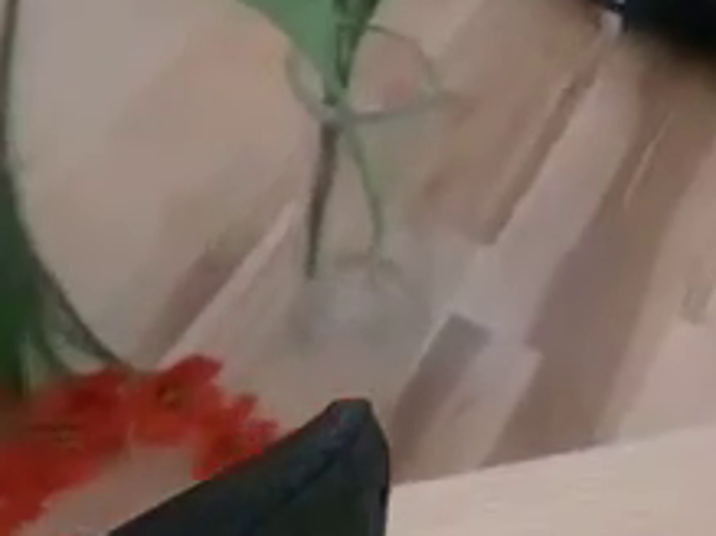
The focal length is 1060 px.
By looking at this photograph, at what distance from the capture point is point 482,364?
0.453m

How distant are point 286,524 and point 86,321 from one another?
1.285 ft

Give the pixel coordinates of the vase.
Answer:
(351, 161)

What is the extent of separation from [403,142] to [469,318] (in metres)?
0.102

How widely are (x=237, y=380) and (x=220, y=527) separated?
0.370m

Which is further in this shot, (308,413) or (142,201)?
(142,201)

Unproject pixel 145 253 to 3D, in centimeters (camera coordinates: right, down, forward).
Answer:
(-8.4, -0.6, 48.2)

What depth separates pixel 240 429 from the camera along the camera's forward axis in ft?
1.397

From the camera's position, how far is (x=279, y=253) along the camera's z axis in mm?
483

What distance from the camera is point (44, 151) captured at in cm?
51.1

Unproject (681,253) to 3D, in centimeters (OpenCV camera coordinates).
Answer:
(15.1, -0.7, 48.4)

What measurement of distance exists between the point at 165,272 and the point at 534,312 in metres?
0.155

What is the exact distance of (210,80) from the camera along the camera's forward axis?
0.537 m

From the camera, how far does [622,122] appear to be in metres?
0.530

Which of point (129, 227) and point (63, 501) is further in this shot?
point (129, 227)

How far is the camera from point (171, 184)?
50.3 cm

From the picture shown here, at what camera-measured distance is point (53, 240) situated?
48.6cm
